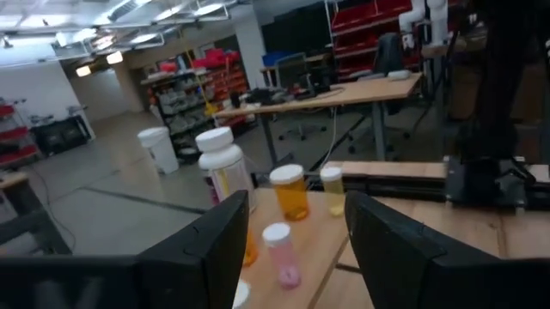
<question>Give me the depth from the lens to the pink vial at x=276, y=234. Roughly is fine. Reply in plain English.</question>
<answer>0.26 m, roughly.</answer>
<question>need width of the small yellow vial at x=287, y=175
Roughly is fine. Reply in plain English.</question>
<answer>My estimate is 0.04 m.</answer>
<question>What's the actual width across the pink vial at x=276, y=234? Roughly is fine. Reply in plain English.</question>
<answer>The pink vial at x=276, y=234: about 0.02 m.</answer>
